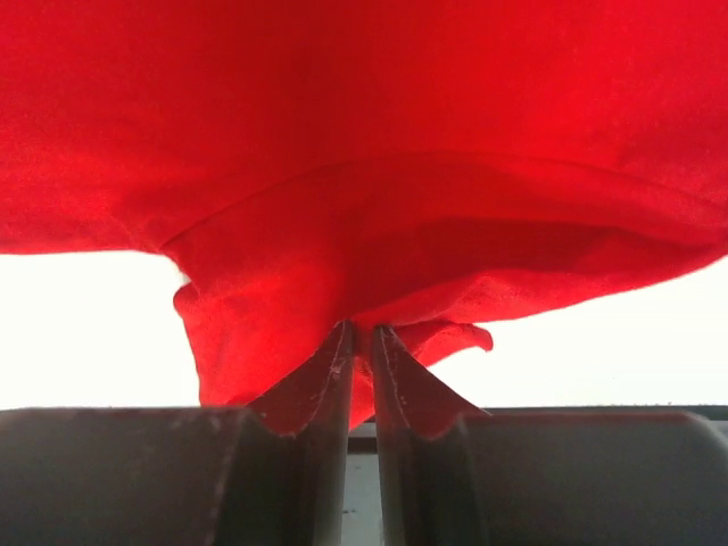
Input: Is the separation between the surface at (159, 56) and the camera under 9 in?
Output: yes
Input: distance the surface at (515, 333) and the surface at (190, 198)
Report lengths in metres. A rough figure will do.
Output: 0.14
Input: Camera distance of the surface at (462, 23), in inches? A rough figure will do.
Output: 4
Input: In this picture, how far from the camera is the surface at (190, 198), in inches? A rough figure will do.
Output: 6
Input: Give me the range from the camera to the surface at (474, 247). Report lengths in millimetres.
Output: 150
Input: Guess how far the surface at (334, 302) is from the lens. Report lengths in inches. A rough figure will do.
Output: 6
